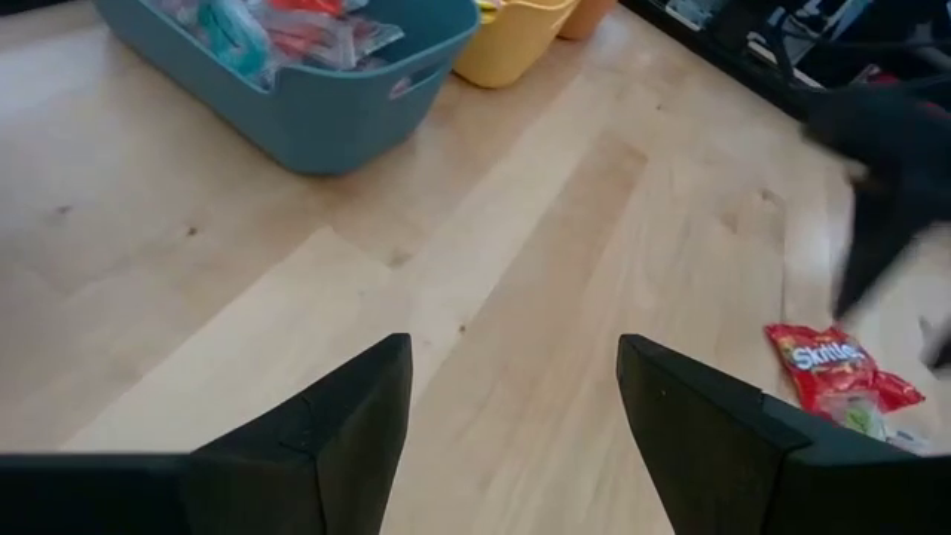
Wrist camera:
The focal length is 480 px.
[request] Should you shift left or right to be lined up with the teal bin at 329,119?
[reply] left
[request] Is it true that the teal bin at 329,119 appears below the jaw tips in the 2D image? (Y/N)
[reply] N.
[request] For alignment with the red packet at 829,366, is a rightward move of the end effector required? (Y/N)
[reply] Y.
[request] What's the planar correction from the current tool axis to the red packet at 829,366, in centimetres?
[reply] Shift 22.4 cm right and 11.3 cm down.
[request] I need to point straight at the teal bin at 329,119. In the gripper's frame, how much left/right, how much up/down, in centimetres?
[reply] Go 8.2 cm left and 4.6 cm up.
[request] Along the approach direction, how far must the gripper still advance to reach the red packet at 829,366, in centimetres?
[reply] 18.3 cm from the fingertips.
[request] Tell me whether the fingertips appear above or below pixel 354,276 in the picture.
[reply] In the picture, the fingertips are below pixel 354,276.
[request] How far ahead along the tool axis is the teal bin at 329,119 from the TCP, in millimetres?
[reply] Roughly 143 mm.
